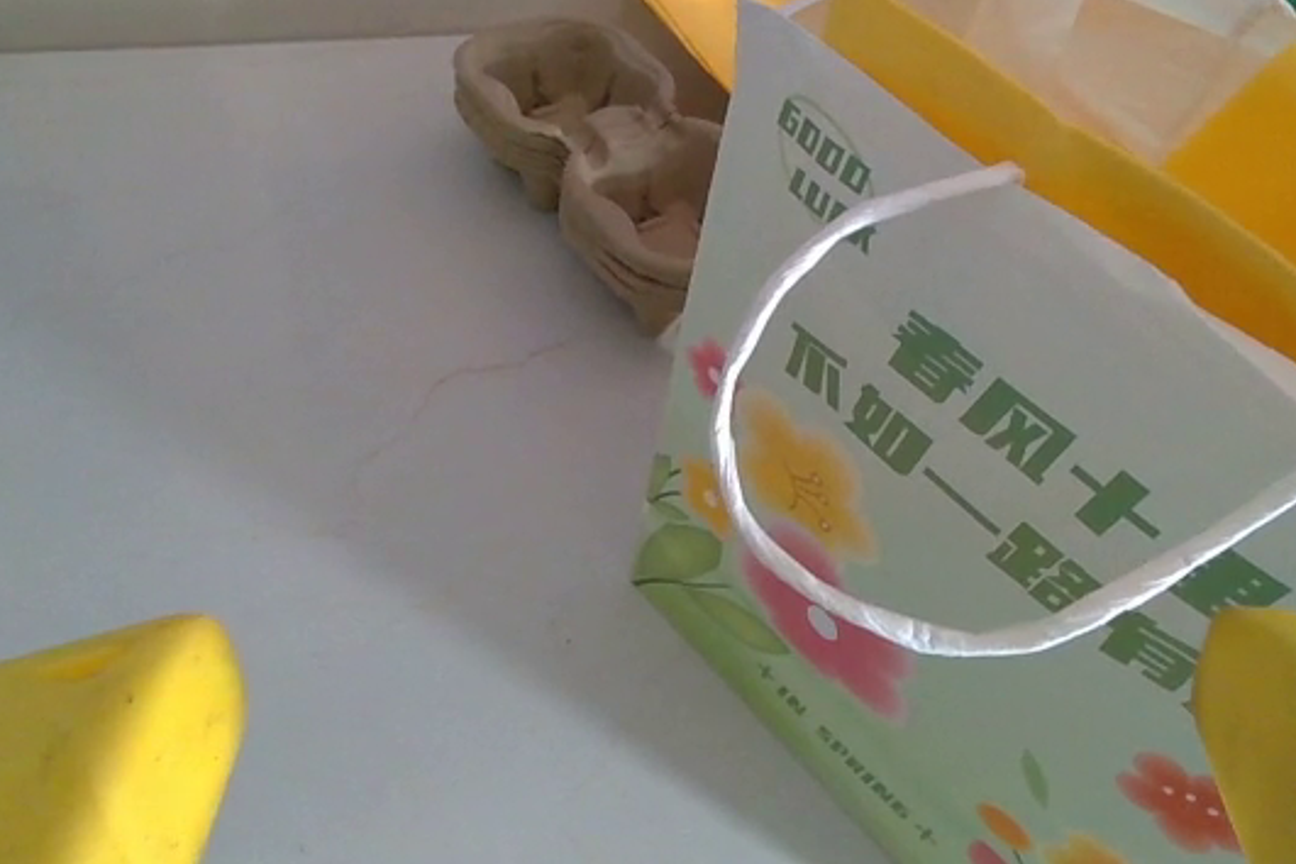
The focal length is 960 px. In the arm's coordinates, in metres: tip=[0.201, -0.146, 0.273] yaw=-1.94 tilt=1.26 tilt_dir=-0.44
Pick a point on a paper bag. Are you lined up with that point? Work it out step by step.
Paper bag: at (1016, 455)
Where the gripper would land, going straight down: below the image
Offset right in the image ≈ 0.075 m
Offset up in the image ≈ 0.077 m
Image right, in the arm's axes = (cos(yaw), sin(yaw)) = (cos(-1.94), sin(-1.94)) = (-0.361, -0.933)
Image up, in the arm's axes = (-sin(yaw), cos(yaw)) = (0.933, -0.361)
Move = offset right × image right + offset up × image up = 0.075 × (-0.361, -0.933) + 0.077 × (0.933, -0.361) = (0.045, -0.098) m
New position = tip + move = (0.201, -0.146) + (0.045, -0.098) = (0.246, -0.244) m
Distance to move = √(0.045² + (-0.098)²) = 0.108 m
Lined up (within 0.02 m)? 0.108 ≥ 0.02, so no
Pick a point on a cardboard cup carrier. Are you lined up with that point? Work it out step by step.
Cardboard cup carrier: at (589, 137)
Where the gripper would land, going straight down: below the image
Offset right in the image ≈ -0.023 m
Offset up in the image ≈ 0.361 m
Image right, in the arm's axes = (cos(yaw), sin(yaw)) = (cos(-1.94), sin(-1.94)) = (-0.361, -0.933)
Image up, in the arm's axes = (-sin(yaw), cos(yaw)) = (0.933, -0.361)
Move = offset right × image right + offset up × image up = -0.023 × (-0.361, -0.933) + 0.361 × (0.933, -0.361) = (0.345, -0.109) m
New position = tip + move = (0.201, -0.146) + (0.345, -0.109) = (0.546, -0.255) m
Distance to move = √(0.345² + (-0.109)²) = 0.362 m
Lined up (within 0.02 m)? 0.362 ≥ 0.02, so no
